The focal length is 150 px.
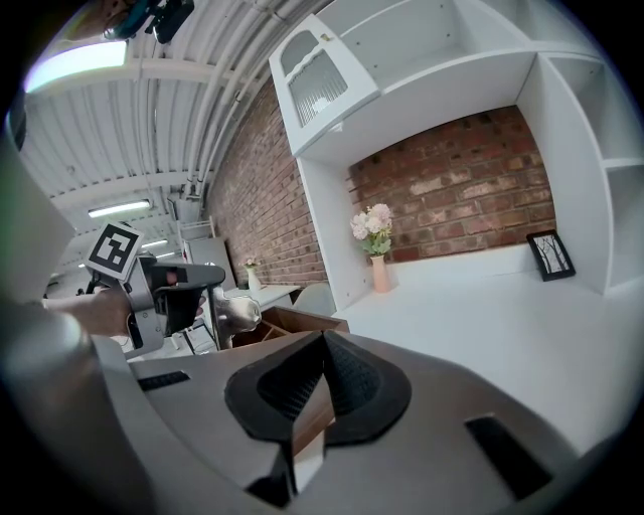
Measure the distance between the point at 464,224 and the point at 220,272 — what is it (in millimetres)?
689

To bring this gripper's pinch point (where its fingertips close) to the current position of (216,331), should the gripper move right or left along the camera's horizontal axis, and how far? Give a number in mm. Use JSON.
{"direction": "left", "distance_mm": 157}

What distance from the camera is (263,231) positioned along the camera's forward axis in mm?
1284

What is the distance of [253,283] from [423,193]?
1.306 m

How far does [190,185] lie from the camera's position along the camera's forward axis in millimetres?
1940

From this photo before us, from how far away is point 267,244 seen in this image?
1287 mm

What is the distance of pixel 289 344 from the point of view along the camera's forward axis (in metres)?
0.089

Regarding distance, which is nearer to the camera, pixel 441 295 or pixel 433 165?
pixel 441 295

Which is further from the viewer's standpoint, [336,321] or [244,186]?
[244,186]

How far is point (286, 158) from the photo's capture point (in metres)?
0.893

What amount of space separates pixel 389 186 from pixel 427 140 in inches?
9.06

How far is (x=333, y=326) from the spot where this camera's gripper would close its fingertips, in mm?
97

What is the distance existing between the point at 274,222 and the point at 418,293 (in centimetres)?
105.8

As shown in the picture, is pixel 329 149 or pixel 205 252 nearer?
pixel 329 149

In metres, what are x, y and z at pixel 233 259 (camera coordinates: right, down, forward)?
(-1.312, 0.041, 2.041)

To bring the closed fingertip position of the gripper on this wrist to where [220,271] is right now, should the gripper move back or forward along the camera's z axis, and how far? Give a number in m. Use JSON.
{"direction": "forward", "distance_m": 0.104}

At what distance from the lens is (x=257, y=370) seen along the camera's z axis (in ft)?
0.190

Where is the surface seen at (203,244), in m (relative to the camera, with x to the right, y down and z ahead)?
(-1.711, -0.161, 1.845)

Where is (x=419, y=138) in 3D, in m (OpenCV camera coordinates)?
(0.354, -0.438, 0.425)

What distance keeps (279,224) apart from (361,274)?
2.529 feet

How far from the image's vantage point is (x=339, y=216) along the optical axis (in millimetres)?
523

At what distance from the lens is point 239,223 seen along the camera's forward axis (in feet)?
5.290

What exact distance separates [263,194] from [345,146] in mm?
951

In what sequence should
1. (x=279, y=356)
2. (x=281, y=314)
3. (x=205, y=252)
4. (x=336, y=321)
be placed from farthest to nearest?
(x=205, y=252) → (x=281, y=314) → (x=336, y=321) → (x=279, y=356)

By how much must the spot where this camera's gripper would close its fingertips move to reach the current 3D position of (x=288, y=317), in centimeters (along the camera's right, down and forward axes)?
(-6.1, 6.5, 17.0)

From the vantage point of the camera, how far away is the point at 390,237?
601 millimetres

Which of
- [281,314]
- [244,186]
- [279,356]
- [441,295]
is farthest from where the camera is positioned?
[244,186]
